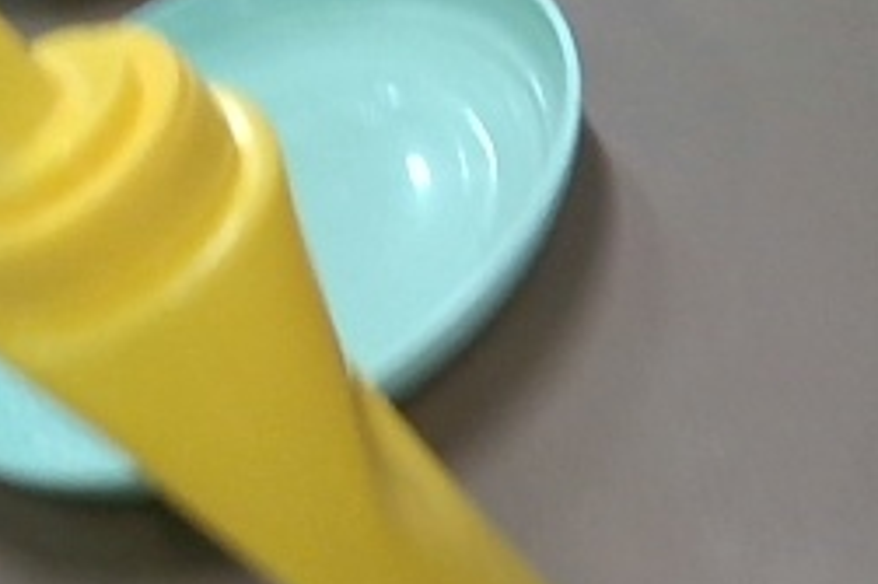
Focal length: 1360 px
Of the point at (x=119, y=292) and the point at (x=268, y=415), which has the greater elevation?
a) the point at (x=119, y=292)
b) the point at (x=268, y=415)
a
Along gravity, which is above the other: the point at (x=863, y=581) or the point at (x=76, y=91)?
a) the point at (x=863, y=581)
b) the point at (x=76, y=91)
b
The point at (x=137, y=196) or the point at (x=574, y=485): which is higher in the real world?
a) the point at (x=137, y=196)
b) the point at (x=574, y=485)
a
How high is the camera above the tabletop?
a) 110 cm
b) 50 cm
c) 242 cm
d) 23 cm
d
